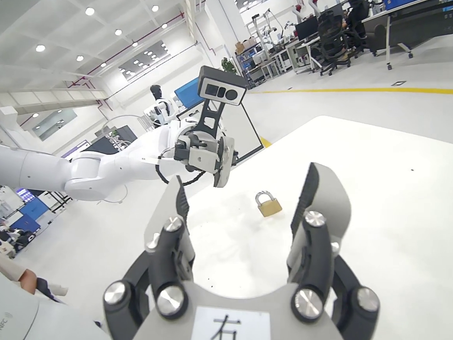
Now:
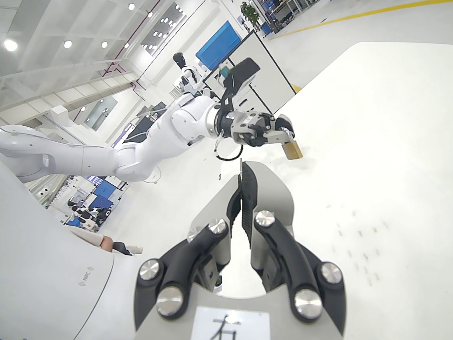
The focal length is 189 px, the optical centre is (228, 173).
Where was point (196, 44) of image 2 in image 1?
[175, 81]
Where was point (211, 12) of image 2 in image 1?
[194, 58]
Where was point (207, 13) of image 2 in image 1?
[190, 59]
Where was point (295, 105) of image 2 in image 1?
[267, 159]
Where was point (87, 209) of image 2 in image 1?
[6, 229]
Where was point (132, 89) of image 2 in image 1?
[98, 106]
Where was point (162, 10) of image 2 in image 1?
[147, 43]
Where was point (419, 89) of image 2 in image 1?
[375, 164]
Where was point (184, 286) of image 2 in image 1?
on the gripper
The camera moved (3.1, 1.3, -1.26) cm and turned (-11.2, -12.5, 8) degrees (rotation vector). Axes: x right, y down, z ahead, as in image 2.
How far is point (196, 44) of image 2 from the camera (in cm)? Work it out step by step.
Same point in image 1: (175, 81)
Lens distortion: small
Without the rotation = (175, 81) rotated by (11.2, 12.5, -8) degrees = (198, 42)
Parallax in x = 198 - 196 = 2 px, too small to triangulate
Depth by eye: about 513.6 cm
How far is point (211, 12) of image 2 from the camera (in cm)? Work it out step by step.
Same point in image 1: (194, 58)
Lens distortion: too large to triangulate
Depth by eye: about 489.4 cm
